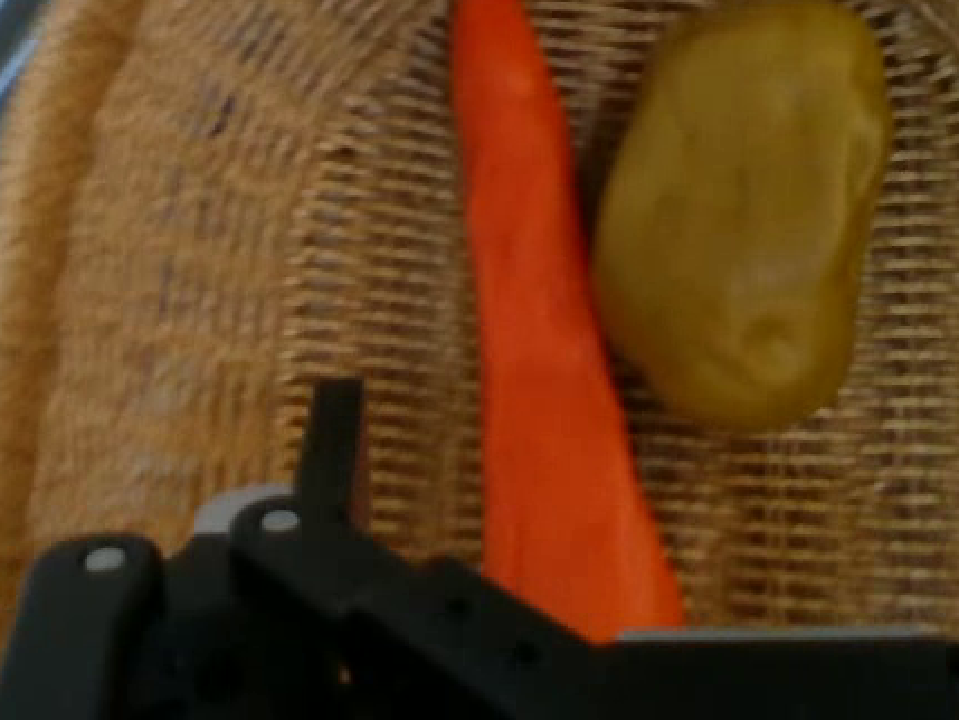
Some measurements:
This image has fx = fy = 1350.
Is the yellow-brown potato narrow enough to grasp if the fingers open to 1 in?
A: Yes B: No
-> B: No
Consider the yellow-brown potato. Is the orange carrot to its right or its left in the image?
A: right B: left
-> B: left
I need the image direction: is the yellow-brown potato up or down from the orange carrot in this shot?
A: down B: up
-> B: up
